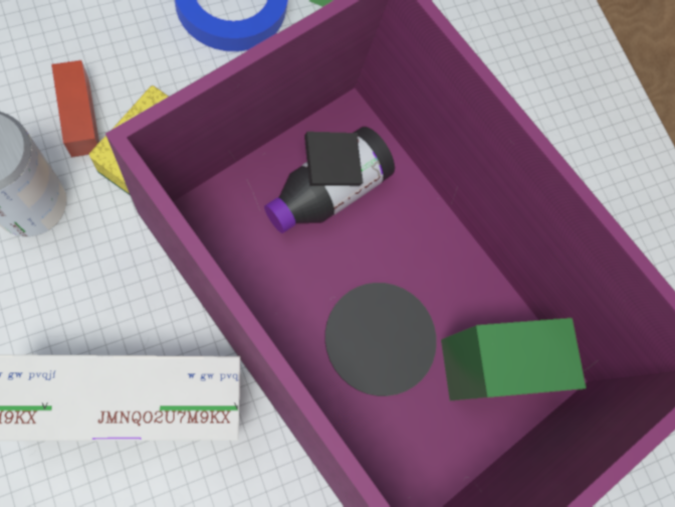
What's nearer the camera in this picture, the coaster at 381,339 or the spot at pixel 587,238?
the spot at pixel 587,238

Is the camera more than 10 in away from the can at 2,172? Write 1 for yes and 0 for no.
1

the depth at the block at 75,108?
22.3 in

